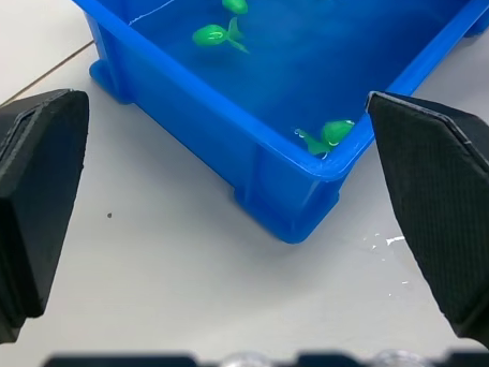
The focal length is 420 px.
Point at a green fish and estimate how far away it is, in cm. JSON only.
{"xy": [212, 34], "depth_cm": 28.1}
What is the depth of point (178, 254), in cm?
22.0
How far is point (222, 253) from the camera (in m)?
0.22
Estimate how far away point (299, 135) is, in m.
0.25
